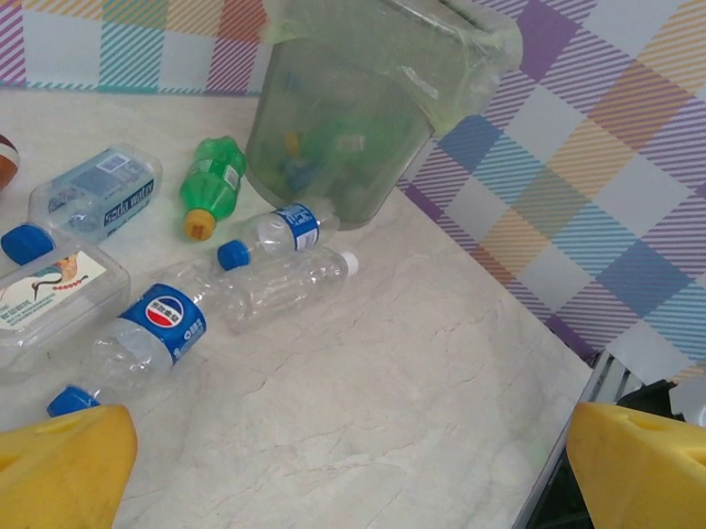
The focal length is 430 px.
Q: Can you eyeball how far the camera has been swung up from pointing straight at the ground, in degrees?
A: 53 degrees.
